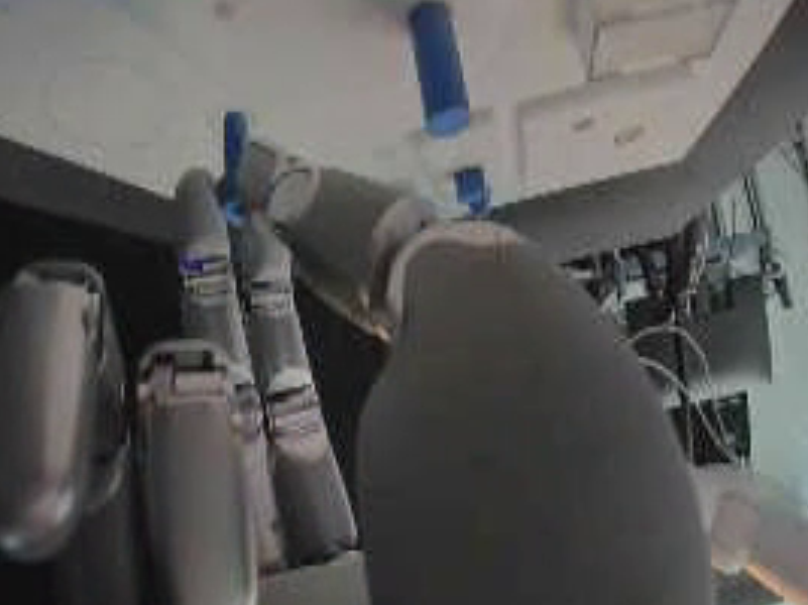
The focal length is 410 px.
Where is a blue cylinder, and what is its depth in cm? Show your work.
Location: (434, 43)
Edge pixels: (429, 0), (450, 135)
Apparent size = √((450 − 429)² + (135 − 0)²) = 137 px
True size ≈ 4.5 cm
Depth = focal length × true size ÷ apparent size = 410 × 4.5 ÷ 137 = 13.5 cm
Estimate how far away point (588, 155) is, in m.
0.274
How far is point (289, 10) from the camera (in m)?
0.134
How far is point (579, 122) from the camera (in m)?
0.222
